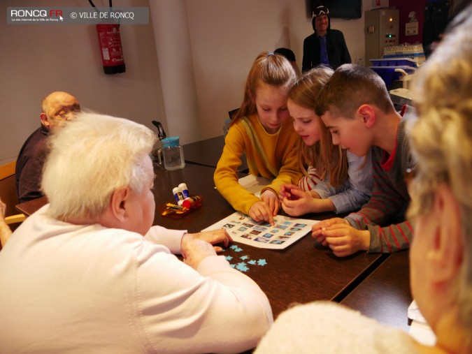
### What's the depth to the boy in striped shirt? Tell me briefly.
Around 142 cm.

